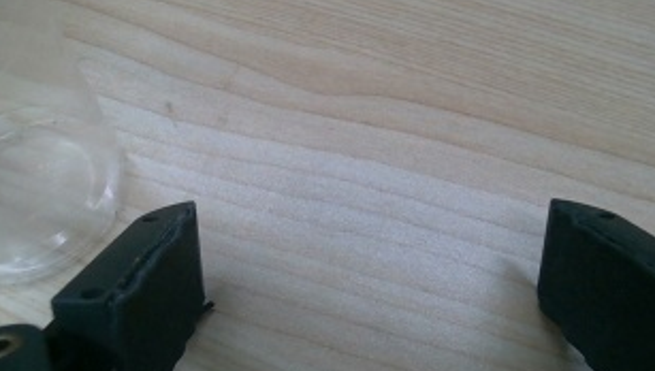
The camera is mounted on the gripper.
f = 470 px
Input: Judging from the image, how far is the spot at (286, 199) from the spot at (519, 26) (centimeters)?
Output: Looks like 9.4 cm.
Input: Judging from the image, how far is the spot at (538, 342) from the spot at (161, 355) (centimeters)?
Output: Looks like 7.5 cm.
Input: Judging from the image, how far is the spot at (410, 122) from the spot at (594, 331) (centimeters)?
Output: Looks like 7.1 cm.
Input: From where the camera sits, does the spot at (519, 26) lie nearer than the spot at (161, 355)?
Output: no
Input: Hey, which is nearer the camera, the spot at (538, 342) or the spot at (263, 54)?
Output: The spot at (538, 342), by the look of it.
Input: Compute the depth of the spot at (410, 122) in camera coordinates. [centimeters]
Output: Around 12.7 cm.
